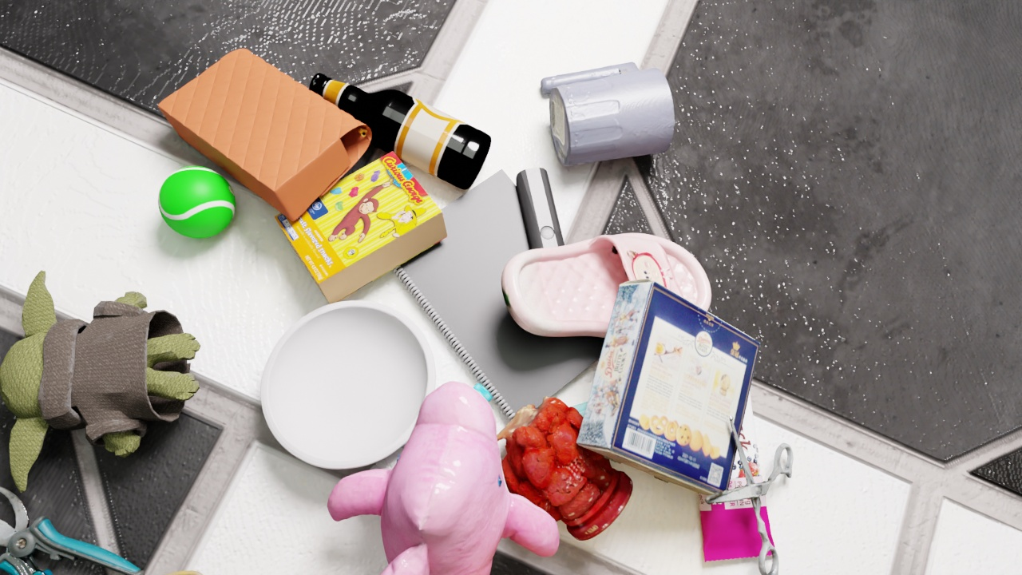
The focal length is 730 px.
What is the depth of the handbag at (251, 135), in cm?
68.7
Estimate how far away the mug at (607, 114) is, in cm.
74.0
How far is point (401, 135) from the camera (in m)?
0.684
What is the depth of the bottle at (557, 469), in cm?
62.3
